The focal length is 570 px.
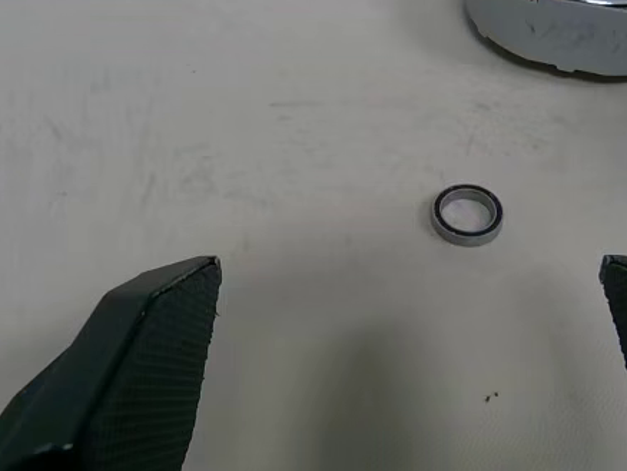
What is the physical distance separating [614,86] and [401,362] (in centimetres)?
12.8

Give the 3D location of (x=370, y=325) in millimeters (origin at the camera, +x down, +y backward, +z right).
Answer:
(22, -140, 14)

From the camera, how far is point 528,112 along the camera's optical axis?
181 mm

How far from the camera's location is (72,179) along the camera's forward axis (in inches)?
7.09

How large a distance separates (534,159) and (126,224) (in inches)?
4.83

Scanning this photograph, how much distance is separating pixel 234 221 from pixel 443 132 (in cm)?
7.2

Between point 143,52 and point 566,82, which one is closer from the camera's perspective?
point 566,82

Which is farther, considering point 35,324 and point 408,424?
point 35,324

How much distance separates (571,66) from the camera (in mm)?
184

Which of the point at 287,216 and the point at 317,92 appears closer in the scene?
the point at 287,216

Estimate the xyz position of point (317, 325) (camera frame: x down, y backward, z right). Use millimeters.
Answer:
(22, -141, 1)

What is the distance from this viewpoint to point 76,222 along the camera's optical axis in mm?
169

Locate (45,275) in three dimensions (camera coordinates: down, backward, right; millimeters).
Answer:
(11, -158, -72)

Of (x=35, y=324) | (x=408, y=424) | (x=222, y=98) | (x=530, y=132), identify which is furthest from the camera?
(x=222, y=98)

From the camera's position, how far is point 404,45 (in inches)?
8.21

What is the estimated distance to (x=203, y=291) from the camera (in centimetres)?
9.7

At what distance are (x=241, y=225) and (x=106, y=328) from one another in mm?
92

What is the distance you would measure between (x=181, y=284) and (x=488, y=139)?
0.122 m

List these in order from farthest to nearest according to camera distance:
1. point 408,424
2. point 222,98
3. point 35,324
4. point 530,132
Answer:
point 222,98, point 530,132, point 35,324, point 408,424

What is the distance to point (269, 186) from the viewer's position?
0.563 ft

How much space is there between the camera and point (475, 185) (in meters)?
0.160

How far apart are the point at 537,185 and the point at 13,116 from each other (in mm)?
175

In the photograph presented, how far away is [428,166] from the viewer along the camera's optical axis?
17.0 centimetres
